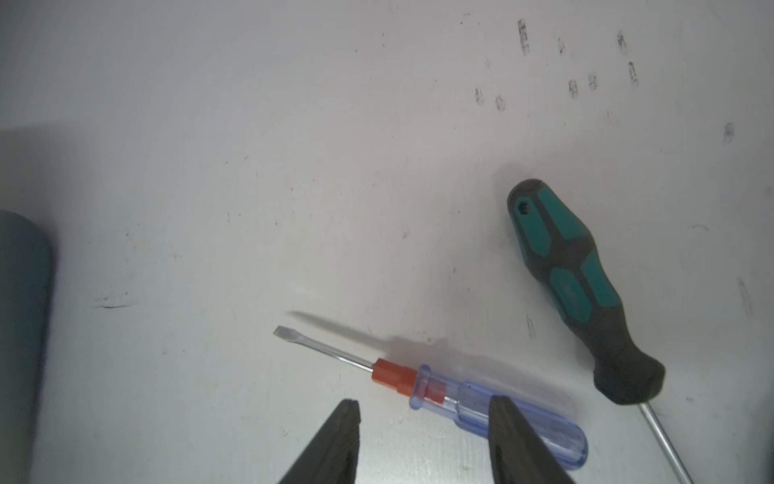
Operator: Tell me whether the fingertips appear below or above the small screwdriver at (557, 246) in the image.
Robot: Below.
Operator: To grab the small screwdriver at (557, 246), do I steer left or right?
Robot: Right.
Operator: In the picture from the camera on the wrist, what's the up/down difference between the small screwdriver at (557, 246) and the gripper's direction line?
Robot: 3.8 cm up.
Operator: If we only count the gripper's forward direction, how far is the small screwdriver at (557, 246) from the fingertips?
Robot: ~4.4 cm.
